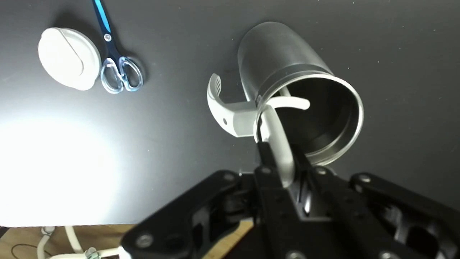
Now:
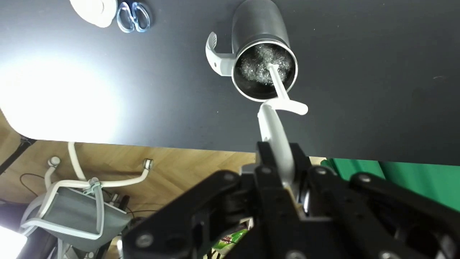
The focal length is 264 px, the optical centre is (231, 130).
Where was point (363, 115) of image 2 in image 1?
[414, 163]
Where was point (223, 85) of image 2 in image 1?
[238, 144]
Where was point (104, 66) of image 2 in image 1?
[90, 135]
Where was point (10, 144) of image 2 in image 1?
hidden
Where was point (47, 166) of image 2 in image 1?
[41, 234]
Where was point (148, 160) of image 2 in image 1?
hidden
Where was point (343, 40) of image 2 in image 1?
[384, 78]
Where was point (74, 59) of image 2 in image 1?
[52, 130]
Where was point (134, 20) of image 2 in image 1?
[123, 78]
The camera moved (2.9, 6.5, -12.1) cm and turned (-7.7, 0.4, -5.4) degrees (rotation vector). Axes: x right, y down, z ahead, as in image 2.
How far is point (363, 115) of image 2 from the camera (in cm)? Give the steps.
In image 1: (414, 163)
Lens distortion: small
Without the rotation = (414, 163) rotated by (7.7, -0.4, 5.4) degrees = (407, 144)
Parallax in x = 407 - 363 = 44 px
Pixels from centre = 407 - 231 = 176 px
Depth = (focal length * move right - pixels from centre * move ahead) / parallax = (264 * 2.9 - 176 * (-12.1)) / 44 = (765.6 - (-2129.6)) / 44 = 2895.2 / 44 = 65.8 cm
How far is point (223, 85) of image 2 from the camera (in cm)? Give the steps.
In image 1: (238, 144)
Lens distortion: small
Without the rotation = (238, 144) rotated by (7.7, -0.4, 5.4) degrees = (236, 109)
Parallax in y = 109 - 85 = 24 px
Pixels from centre = 109 - 130 = -21 px
Depth = (focal length * move down - pixels from centre * move ahead) / parallax = (264 * 6.5 - (-21) * (-12.1)) / 24 = (1716 - 254.1) / 24 = 1461.9 / 24 = 60.9 cm
